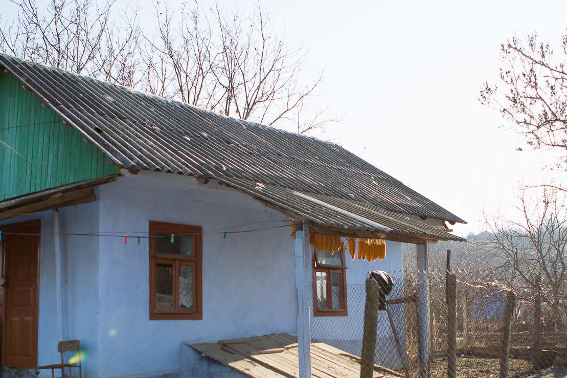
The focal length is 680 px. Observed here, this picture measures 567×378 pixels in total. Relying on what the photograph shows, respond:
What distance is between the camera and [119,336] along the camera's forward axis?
9774 millimetres

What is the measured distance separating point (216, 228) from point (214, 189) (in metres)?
1.17

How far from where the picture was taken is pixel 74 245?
33.6 feet

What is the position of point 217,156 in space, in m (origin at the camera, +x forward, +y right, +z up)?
(11.81, -1.15, 0.56)

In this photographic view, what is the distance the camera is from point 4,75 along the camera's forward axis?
12974 mm

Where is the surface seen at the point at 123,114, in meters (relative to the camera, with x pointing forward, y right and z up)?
(12.58, -2.91, 1.35)

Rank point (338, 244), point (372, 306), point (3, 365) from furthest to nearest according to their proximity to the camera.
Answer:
point (3, 365) > point (338, 244) > point (372, 306)

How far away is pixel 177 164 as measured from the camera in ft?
32.5

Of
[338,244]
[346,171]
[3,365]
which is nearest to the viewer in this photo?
[338,244]

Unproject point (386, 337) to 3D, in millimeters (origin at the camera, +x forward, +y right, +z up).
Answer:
(13532, 2108, -3036)

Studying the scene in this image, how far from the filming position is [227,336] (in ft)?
36.7

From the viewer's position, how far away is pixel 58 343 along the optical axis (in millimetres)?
9879

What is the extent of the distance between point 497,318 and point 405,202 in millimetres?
7887

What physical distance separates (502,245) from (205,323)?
10.5m

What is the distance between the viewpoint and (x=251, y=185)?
995cm

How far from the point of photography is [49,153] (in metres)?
11.4

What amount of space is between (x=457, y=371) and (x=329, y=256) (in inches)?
130

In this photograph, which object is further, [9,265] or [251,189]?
[9,265]

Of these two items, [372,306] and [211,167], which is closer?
[372,306]

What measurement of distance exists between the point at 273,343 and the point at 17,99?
641 centimetres

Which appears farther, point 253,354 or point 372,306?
point 253,354

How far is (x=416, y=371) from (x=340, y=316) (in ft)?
13.8

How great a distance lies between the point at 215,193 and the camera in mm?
10787
